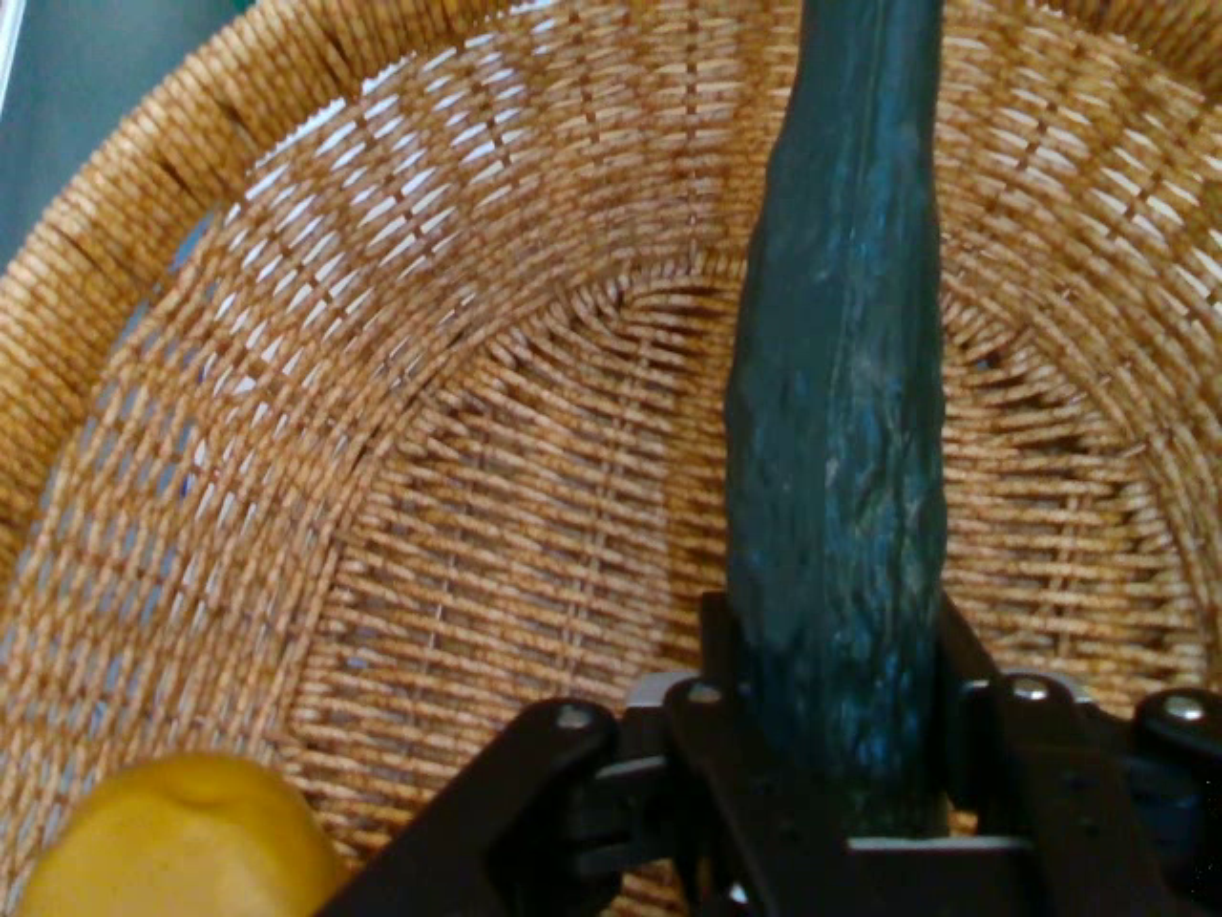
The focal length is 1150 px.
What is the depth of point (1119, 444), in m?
0.227
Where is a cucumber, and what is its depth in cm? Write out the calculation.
Location: (841, 442)
Edges: (726, 418), (943, 416)
Size in the image = sqrt((943 - 726)**2 + (418 - 416)**2) = 217 px
True size ~ 2.9 cm
Depth = focal length * true size / size in the image = 1150 * 2.9 / 217 = 15.4 cm
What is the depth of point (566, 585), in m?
0.236
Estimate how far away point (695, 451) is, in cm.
24.0
